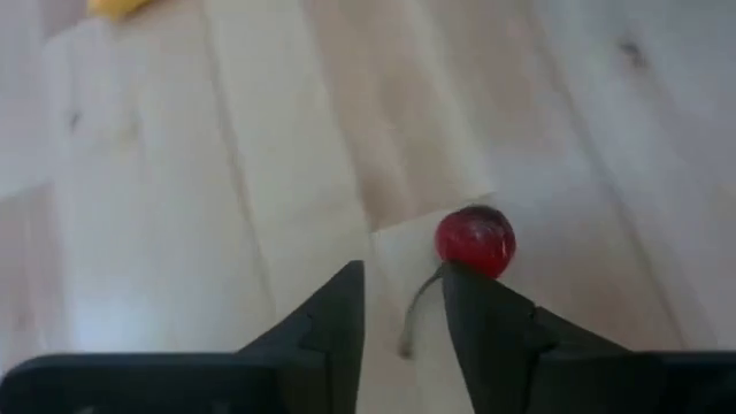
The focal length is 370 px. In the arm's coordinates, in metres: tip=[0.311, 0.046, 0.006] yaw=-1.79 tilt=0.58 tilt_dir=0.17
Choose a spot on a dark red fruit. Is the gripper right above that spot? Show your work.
Dark red fruit: at (474, 235)
Spot straight below the gripper: (413, 272)
Gap right in the picture ≈ 0.020 m
Gap up in the picture ≈ 0.010 m
Picture right, in the arm's axes = (cos(yaw), sin(yaw)) = (cos(-1.79), sin(-1.79)) = (-0.217, -0.976)
Picture up, in the arm's axes = (-sin(yaw), cos(yaw)) = (0.976, -0.217)
Move = gap right × picture right + gap up × picture up = 0.020 × (-0.217, -0.976) + 0.010 × (0.976, -0.217) = (0.005, -0.022) m
Target = tip + move = (0.311, 0.046) + (0.005, -0.022) = (0.316, 0.024) m
Length of the move = √(0.005² + (-0.022)²) = 0.023 m
Lined up (within 0.02 m)? 0.023 ≥ 0.02, so no
